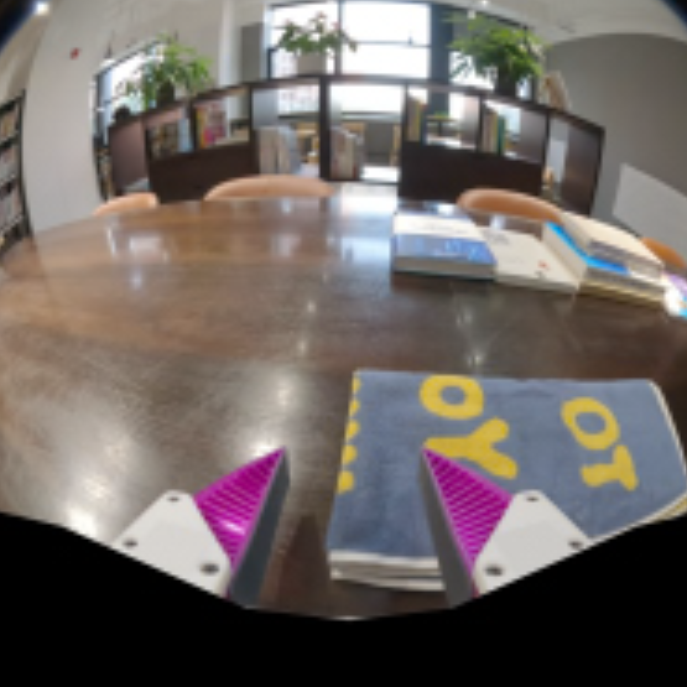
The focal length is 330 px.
Please report the distance between the lens and the spot at pixel <525, 198>. Roughly is fine.

Approximately 78 centimeters.

Okay, the spot at pixel <313, 547> versus the spot at pixel <284, 258>: which one's closer to the camera?

The spot at pixel <313, 547>.

camera to the spot at pixel <406, 154> distance pls
Roughly is fine.

Approximately 129 centimeters.

So how far away from us is the spot at pixel <217, 191> in this picture? Roughly is fine.

Approximately 84 centimeters.

I'd like the distance from the camera to the spot at pixel <102, 168>. Roughly is fine.

Approximately 222 centimeters.

What depth would a depth sensor at the camera report for the spot at pixel <440, 176>? Roughly is fine.

Approximately 134 centimeters.

